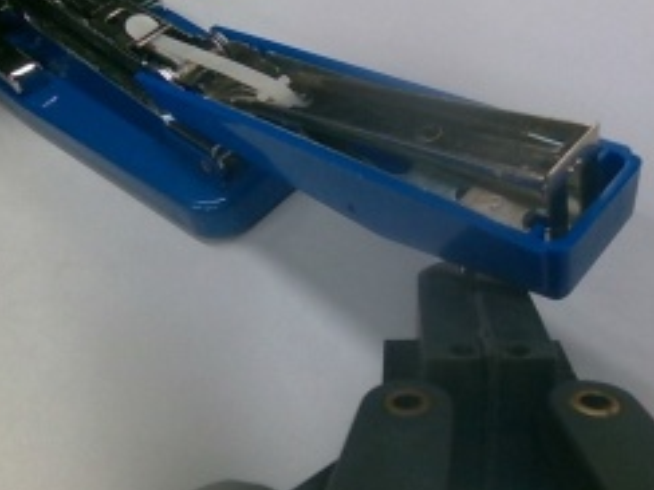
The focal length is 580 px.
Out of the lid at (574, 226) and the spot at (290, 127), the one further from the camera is the spot at (290, 127).
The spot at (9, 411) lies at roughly 13.2cm from the camera.
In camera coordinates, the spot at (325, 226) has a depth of 14.7cm.
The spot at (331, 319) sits 13.0cm from the camera.
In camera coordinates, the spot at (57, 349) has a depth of 13.9cm.
